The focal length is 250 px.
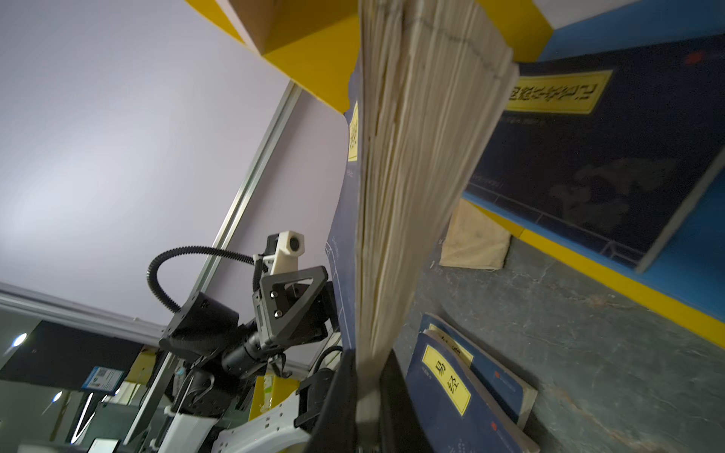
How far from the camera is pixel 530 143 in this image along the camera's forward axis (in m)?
0.23

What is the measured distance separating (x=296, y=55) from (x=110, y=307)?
76.7 centimetres

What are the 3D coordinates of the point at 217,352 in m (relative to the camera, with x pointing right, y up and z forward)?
(-0.184, -0.155, 0.314)

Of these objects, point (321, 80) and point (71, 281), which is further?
point (71, 281)

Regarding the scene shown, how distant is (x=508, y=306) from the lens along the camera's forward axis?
0.35 m

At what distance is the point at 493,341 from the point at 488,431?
4.02 inches

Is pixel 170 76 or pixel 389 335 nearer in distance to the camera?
pixel 389 335

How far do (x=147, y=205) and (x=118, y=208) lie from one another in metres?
0.06

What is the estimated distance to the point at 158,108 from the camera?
1.698 ft

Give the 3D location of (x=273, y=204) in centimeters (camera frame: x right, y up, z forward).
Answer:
(-23.2, 3.1, 63.4)

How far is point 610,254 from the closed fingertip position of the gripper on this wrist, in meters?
0.17

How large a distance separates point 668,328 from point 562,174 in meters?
0.17

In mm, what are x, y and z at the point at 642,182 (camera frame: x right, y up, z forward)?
(166, 20, 153)

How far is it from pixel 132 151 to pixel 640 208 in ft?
2.51

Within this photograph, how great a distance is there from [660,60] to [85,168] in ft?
2.77

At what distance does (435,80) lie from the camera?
0.237 feet

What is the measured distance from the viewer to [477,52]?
0.07m

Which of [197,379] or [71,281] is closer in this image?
[197,379]

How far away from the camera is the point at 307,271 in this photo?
27.6 cm

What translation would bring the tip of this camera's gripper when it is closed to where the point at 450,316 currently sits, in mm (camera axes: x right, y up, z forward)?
(143, -105, 338)

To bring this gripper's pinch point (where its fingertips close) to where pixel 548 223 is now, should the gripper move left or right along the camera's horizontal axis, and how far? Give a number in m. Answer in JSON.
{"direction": "right", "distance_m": 0.140}

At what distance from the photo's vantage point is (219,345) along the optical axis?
312mm

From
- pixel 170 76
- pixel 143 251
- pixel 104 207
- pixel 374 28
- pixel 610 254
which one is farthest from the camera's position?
pixel 143 251

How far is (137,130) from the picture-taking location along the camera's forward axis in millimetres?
522

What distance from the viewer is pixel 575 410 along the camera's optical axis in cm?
25.5

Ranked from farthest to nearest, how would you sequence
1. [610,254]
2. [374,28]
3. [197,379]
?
1. [197,379]
2. [610,254]
3. [374,28]

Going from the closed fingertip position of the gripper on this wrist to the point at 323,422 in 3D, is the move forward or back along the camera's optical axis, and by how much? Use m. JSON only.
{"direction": "back", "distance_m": 0.033}
